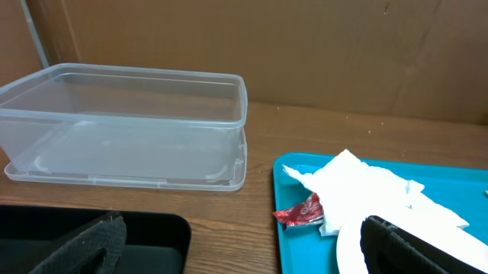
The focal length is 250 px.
> Is the white napkin at 356,187 found on the right side of the jaws from the camera's view? True or false?
true
> Sideways move to line up with the teal tray at 456,186, please. Answer in centimeters. No need to be exact. Digits only. Use signs: + is right.
33
> How far must the end effector move forward until its tips are level with the teal tray at 456,186 (centimeters)? No need to be exact. Digits only.
24
> Find the depth of the white napkin at 356,187. Answer in centimeters. No need to be exact. Digits only.
34
